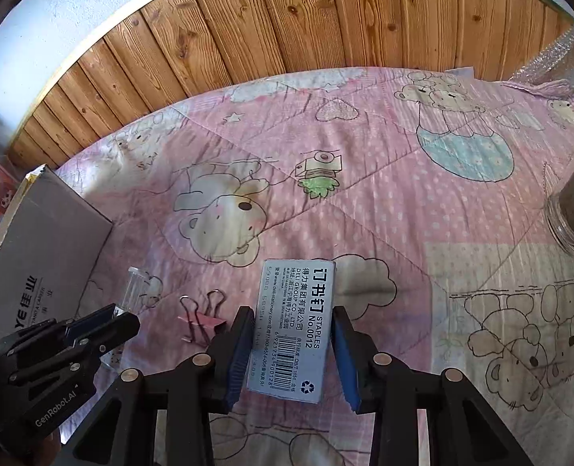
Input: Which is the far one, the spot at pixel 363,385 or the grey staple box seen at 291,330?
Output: The grey staple box seen at 291,330
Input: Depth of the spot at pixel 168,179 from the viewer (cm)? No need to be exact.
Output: Around 24 centimeters
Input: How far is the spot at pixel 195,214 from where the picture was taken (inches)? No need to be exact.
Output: Around 8 inches
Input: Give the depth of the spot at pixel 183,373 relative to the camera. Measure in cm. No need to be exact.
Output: Around 6 centimeters
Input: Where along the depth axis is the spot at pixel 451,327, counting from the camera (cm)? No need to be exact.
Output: Around 11 centimeters
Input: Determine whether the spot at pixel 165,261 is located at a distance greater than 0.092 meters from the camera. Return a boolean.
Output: True
